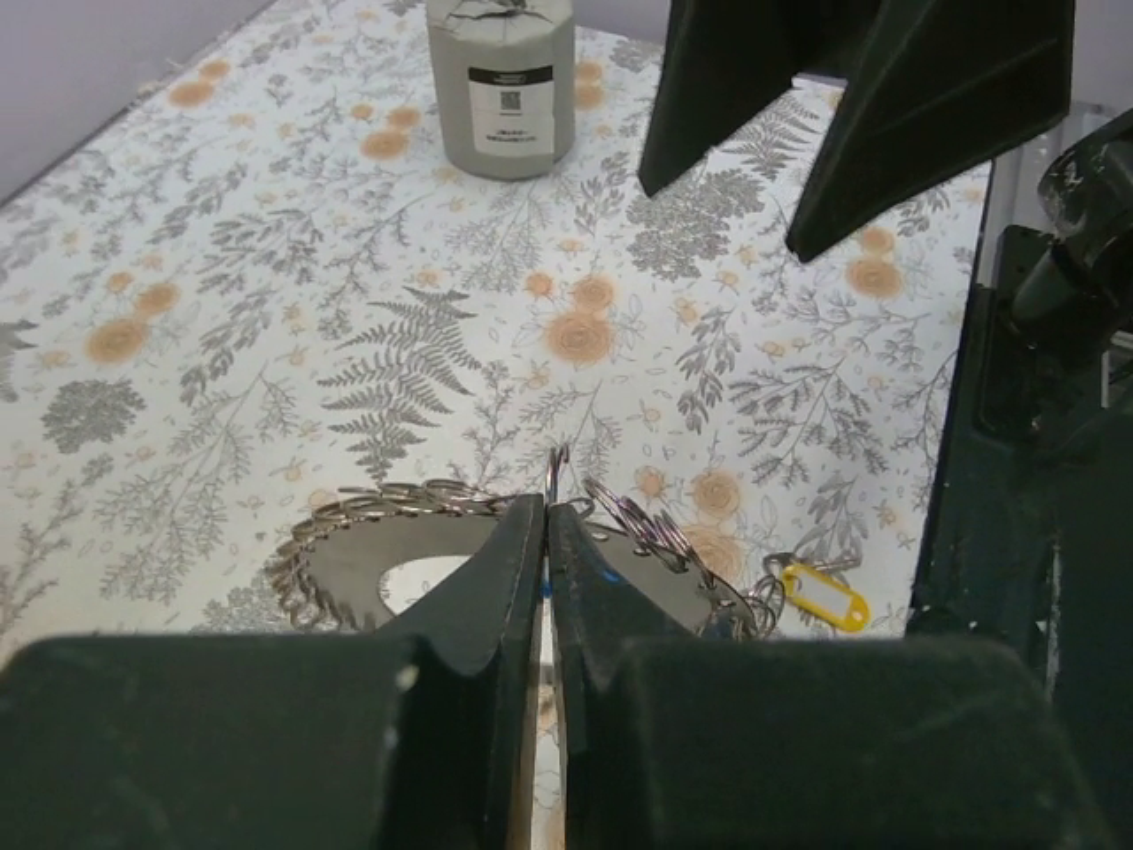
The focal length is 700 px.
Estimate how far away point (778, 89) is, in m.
0.26
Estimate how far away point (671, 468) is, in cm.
41.4
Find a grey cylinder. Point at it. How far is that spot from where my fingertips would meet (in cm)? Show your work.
Where the fingertips would meet: pixel (546, 515), depth: about 14.9 cm
Grey cylinder: pixel (501, 52), depth: about 47.2 cm
Ahead = object depth - fingertip depth = 47.2 - 14.9 = 32.3 cm
Right of the fingertips: about -3.3 cm
Down from the fingertips: about -27.7 cm
Distance = sqrt(ahead^2 + right^2 + down^2) = sqrt(32.3^2 + (-3.3)^2 + (-27.7)^2) = 42.7 cm
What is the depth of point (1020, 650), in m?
0.35
